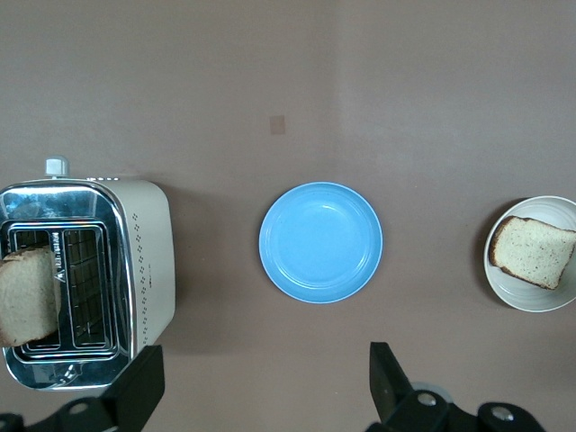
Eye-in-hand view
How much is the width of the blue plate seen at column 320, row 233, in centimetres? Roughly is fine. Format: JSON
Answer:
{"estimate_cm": 20}
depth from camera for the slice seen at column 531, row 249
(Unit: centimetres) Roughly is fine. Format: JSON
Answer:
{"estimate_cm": 58}
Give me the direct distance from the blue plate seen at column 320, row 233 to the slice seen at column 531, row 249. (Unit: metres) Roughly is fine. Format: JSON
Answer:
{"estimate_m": 0.35}
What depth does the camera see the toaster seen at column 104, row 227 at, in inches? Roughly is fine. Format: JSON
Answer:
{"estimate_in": 15}
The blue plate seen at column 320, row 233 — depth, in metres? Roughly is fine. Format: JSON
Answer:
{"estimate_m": 0.57}
